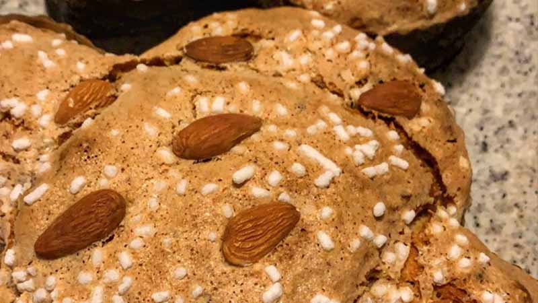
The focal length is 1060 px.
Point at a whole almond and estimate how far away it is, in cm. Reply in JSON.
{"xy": [82, 224], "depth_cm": 23.6}
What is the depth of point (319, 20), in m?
0.273
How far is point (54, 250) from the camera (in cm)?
23.7
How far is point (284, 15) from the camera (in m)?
0.275
